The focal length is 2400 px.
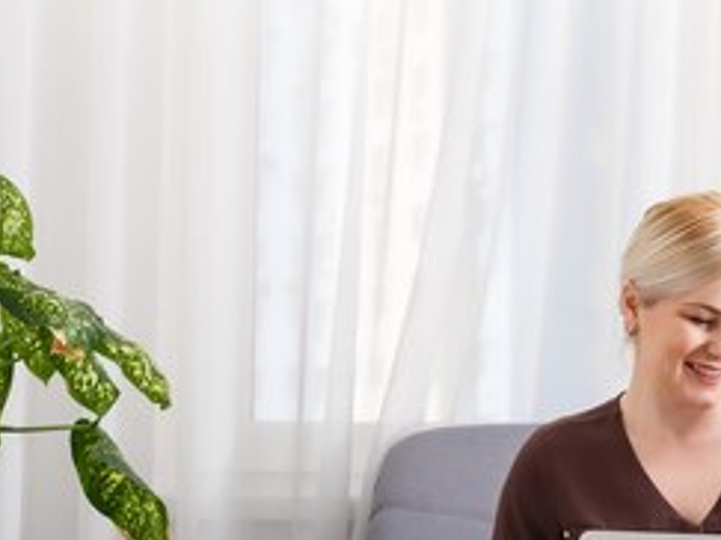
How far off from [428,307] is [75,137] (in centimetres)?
62

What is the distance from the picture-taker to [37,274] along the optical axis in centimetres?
377

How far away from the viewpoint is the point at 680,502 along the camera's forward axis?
282 centimetres

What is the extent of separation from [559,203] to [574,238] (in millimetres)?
60

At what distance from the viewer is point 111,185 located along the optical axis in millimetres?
3743

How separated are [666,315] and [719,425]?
180 mm

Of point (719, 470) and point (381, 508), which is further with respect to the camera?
point (381, 508)

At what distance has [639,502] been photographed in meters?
2.81

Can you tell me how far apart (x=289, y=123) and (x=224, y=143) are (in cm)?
11

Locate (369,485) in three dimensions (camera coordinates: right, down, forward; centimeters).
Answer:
(1, 33, 367)

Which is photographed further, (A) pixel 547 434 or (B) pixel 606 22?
(B) pixel 606 22

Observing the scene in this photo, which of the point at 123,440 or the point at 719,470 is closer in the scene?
the point at 719,470

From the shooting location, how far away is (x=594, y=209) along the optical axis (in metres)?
3.71

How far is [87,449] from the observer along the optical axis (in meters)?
3.27

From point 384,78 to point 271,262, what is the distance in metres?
0.34

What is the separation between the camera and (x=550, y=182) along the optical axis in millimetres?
3701

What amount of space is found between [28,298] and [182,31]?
736mm

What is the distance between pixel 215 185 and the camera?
147 inches

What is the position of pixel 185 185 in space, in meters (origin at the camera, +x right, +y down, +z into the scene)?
(-0.27, -0.13, 3.76)

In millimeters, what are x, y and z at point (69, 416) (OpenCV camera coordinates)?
(-447, 226, 3741)

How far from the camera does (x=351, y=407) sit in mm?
3694
